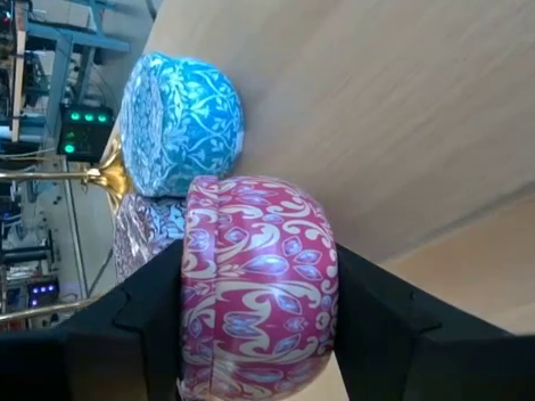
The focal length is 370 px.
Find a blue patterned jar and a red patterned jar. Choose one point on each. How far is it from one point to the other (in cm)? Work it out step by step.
Blue patterned jar: pixel (182, 127), depth ≈ 13.9 cm
Red patterned jar: pixel (261, 264), depth ≈ 8.2 cm
Difference across the image ≈ 4.7 cm
Depth difference = 13.9 - 8.2 = 5.7 cm
Distance = √(difference across the image² + depth difference²) = √(4.7² + 5.7²) = 7.4 cm
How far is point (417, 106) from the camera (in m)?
0.097
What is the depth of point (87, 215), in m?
4.481
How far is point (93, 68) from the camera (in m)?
3.800
